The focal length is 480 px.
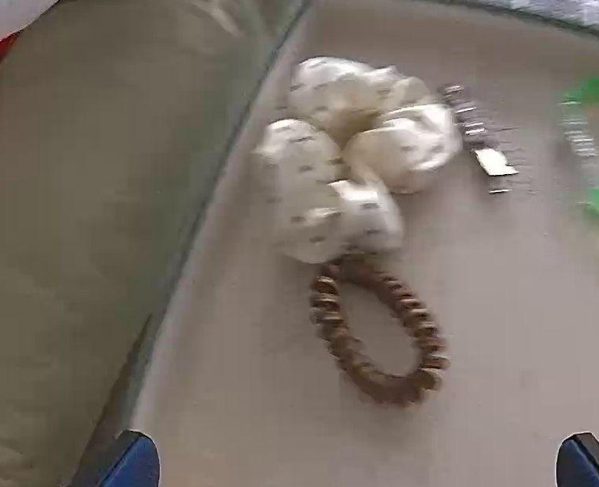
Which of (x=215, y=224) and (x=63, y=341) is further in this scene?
(x=63, y=341)

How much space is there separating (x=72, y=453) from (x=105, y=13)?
0.449 metres

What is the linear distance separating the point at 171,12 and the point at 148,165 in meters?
0.164

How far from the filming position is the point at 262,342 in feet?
0.644

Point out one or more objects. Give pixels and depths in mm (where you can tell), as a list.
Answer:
- sofa (54, 202): 392 mm
- white dotted scrunchie (343, 155): 191 mm
- brown coil hair tie (379, 335)
- small metal clip (480, 140): 201 mm

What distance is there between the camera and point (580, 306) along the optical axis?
0.169m

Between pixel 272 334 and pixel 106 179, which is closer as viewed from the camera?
pixel 272 334

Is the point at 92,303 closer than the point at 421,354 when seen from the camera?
No

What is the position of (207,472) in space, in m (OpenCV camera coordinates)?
(-0.040, 0.093, 0.182)

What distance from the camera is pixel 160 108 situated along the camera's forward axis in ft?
1.327

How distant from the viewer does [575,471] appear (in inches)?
3.36

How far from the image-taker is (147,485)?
0.098 meters

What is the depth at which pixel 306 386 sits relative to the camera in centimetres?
18.5

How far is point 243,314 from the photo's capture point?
7.98 inches

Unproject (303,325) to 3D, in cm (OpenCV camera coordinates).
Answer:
(0.2, 3.3, 19.4)

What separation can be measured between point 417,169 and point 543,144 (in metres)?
0.070

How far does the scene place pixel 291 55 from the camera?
0.736 ft

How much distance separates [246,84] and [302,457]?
0.358 meters
